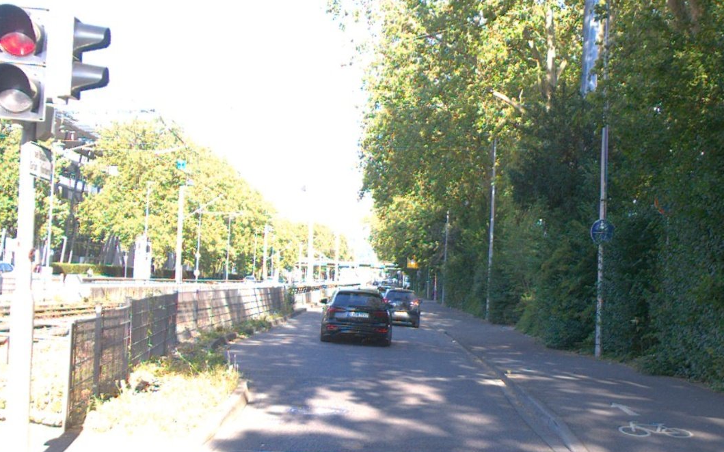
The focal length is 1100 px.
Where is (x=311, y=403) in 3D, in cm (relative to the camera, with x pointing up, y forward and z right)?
(-221, 1437, -66)

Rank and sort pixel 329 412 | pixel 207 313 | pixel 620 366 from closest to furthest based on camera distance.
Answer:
pixel 329 412 → pixel 620 366 → pixel 207 313

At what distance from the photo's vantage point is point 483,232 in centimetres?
5790

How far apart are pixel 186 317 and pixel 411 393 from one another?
323 inches

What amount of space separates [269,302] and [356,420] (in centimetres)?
2796

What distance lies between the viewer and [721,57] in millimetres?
14829

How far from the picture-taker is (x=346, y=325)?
27755 millimetres

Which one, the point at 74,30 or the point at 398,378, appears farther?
the point at 398,378

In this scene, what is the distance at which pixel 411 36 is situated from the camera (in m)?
40.6

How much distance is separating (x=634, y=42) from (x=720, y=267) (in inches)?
341

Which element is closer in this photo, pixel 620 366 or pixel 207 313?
pixel 620 366

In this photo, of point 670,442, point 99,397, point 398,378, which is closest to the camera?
point 670,442

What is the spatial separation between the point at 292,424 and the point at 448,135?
4477 centimetres

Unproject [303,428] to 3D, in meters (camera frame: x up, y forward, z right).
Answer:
(-2.09, 11.93, -0.64)

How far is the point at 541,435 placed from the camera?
38.0 ft

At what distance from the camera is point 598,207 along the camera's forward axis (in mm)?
27509

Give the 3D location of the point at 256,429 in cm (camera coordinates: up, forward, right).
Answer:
(-207, 1178, -113)

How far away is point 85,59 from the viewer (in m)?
8.08

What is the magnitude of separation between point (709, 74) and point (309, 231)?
181ft

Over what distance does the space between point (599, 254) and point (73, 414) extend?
1897cm

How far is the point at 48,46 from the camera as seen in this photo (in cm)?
761

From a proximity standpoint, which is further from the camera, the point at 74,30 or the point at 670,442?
the point at 670,442

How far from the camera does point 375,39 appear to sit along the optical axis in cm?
4163
